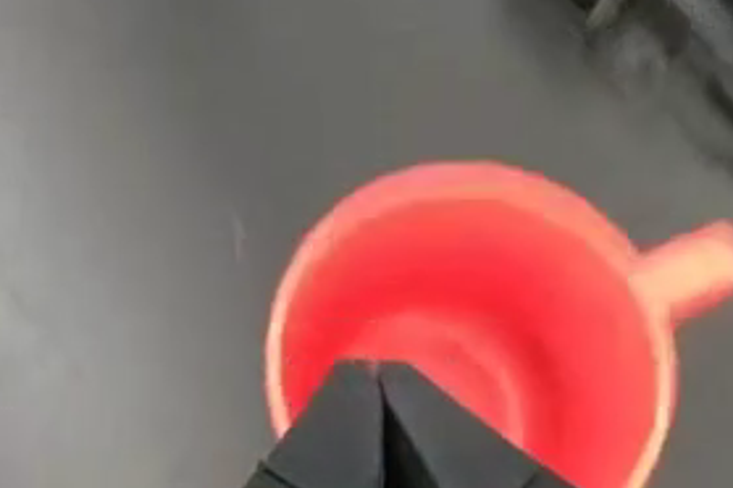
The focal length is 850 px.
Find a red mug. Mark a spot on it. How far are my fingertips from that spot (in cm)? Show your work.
Where the fingertips would meet: pixel (377, 406), depth ≈ 11.0 cm
Red mug: pixel (468, 276), depth ≈ 24.6 cm
Ahead = object depth − fingertip depth = 24.6 − 11.0 = 13.6 cm
Right of the fingertips ≈ 3.9 cm
Down from the fingertips ≈ -1.4 cm
Straight-line distance = √(ahead² + right² + down²) = √(13.6² + 3.9² + (-1.4)²) = 14.2 cm
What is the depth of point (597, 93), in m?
0.32
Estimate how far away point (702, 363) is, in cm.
28.3
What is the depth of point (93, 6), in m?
0.34
